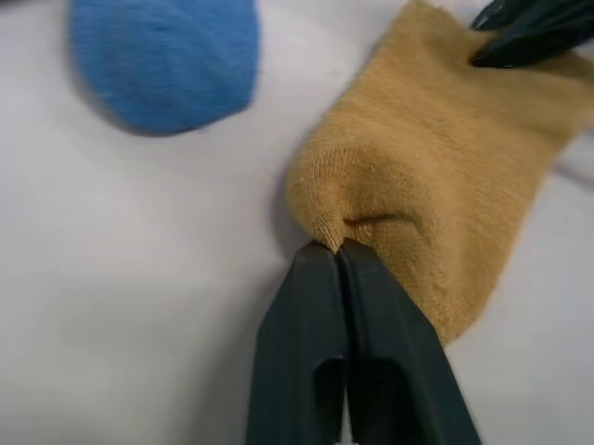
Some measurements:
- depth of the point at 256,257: 10 cm
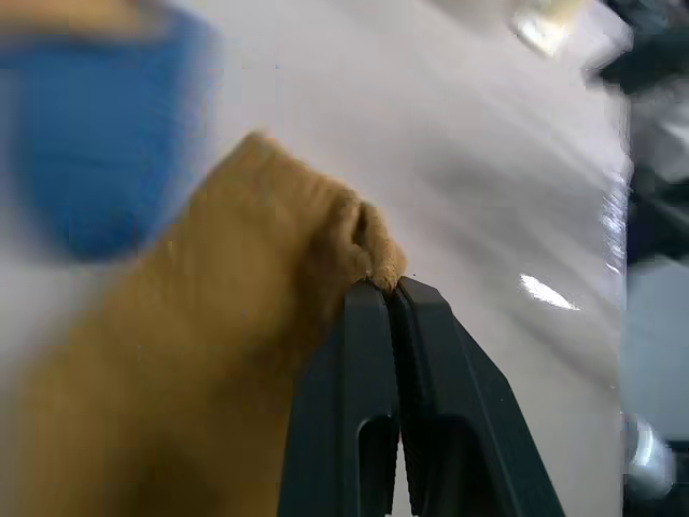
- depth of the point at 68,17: 19 cm
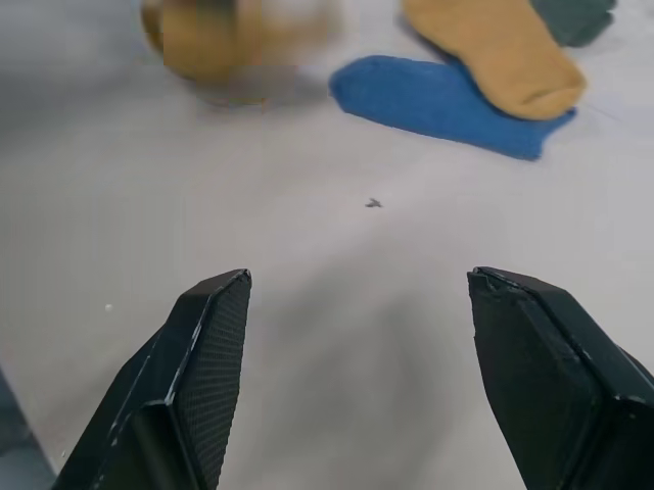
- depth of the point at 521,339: 7 cm
